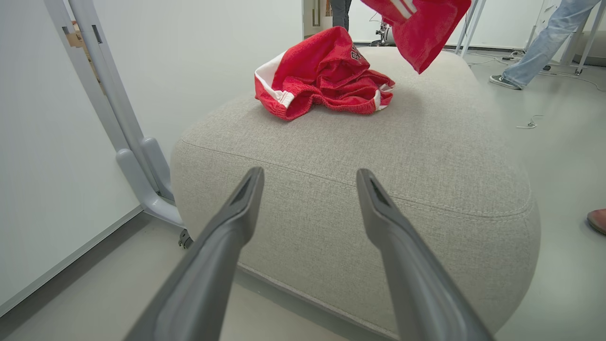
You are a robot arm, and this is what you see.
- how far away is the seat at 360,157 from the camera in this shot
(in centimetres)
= 28.6
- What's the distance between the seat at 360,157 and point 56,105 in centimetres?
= 56.6
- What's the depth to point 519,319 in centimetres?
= 41.6
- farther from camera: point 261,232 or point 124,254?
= point 124,254
